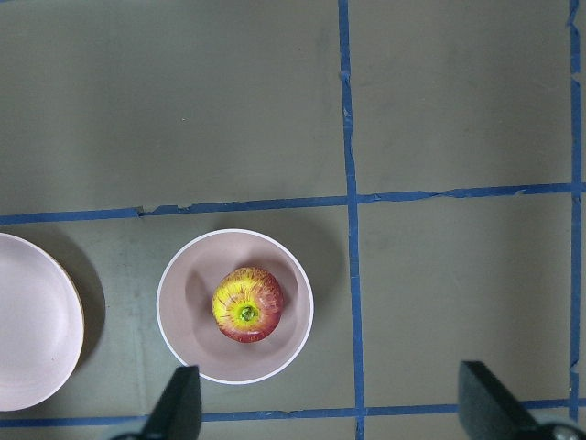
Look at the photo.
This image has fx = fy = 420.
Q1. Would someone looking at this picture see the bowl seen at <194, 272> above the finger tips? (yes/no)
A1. yes

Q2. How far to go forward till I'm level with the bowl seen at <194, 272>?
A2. around 0.290 meters

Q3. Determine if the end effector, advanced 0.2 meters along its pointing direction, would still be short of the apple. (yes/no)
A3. yes

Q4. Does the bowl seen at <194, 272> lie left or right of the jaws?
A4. left

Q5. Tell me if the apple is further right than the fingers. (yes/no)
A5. no

